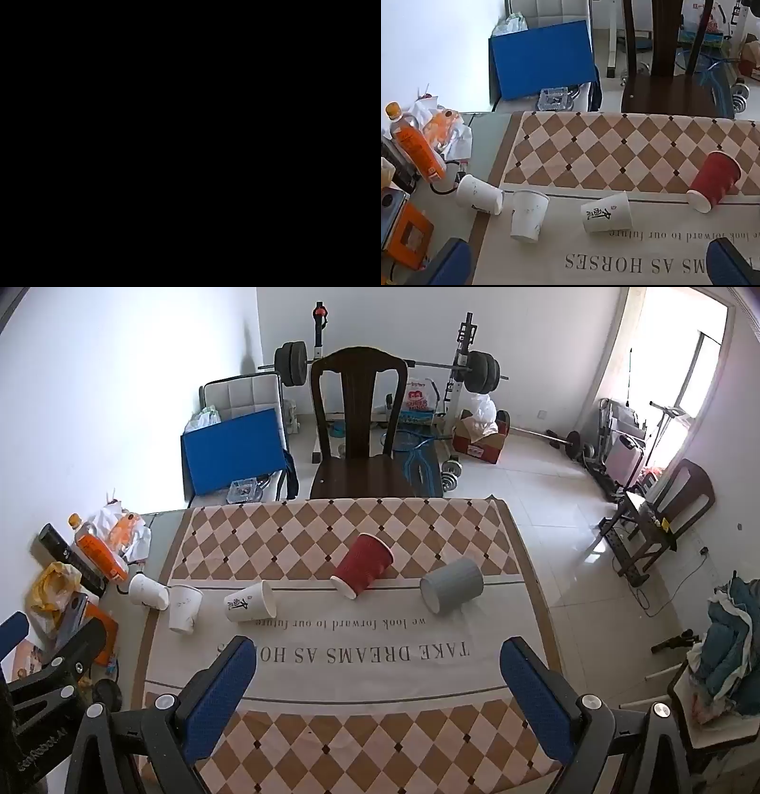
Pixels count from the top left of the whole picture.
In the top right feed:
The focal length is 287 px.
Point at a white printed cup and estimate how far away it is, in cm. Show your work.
Pixel: (607, 213)
Endpoints: (581, 218), (630, 210)
Size in the image = √((630 - 581)² + (218 - 210)²) = 50 px
True size ≈ 9.0 cm
Distance = focal length · true size / size in the image = 287 · 9.0 / 50 = 51.7 cm
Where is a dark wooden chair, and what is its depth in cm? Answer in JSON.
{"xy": [666, 45], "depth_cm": 125.7}
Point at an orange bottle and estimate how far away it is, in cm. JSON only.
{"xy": [415, 143], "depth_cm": 53.0}
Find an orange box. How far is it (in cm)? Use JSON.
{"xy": [408, 236], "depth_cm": 47.5}
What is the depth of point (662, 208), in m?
0.571
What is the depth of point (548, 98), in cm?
120.7
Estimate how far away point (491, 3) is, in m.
1.085
